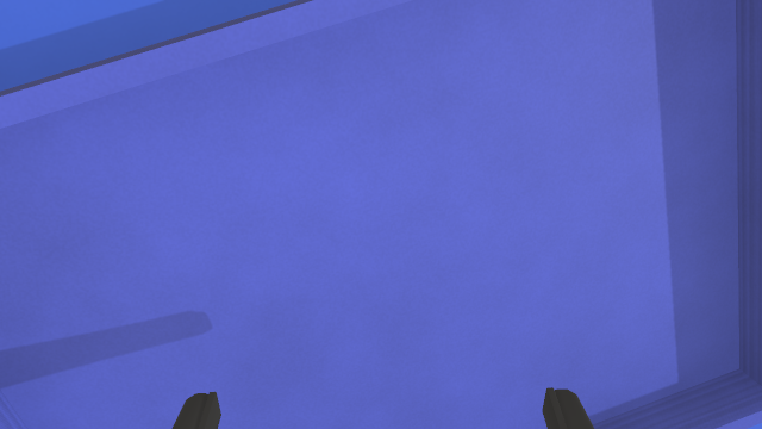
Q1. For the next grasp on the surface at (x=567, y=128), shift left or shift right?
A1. right

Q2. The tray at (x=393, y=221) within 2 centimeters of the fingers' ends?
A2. nope

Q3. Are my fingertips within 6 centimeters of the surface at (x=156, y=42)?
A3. nope

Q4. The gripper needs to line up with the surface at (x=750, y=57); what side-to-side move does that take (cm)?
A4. 9.8 to the right

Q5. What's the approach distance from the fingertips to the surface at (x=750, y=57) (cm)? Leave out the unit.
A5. 6.9

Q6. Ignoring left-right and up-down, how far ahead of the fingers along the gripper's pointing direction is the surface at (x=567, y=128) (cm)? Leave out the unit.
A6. 6.2

